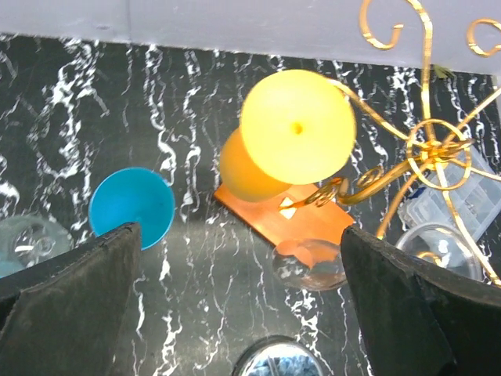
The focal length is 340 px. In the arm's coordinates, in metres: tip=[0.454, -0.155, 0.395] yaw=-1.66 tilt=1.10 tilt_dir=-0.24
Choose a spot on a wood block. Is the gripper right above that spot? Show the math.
Wood block: pixel (316, 222)
Going straight down, the gripper lands at: (172, 251)
Error right in the image ≈ 0.226 m
Error up in the image ≈ 0.048 m
Image right, in the arm's axes = (cos(yaw), sin(yaw)) = (cos(-1.66), sin(-1.66)) = (-0.089, -0.996)
Image up, in the arm's axes = (-sin(yaw), cos(yaw)) = (0.996, -0.089)
Move = error right × image right + error up × image up = 0.226 × (-0.089, -0.996) + 0.048 × (0.996, -0.089) = (0.028, -0.229) m
New position = tip + move = (0.454, -0.155) + (0.028, -0.229) = (0.482, -0.384) m
Distance to move = √(0.028² + (-0.229)²) = 0.231 m
Lined up (within 0.02 m)? 0.231 ≥ 0.02, so no
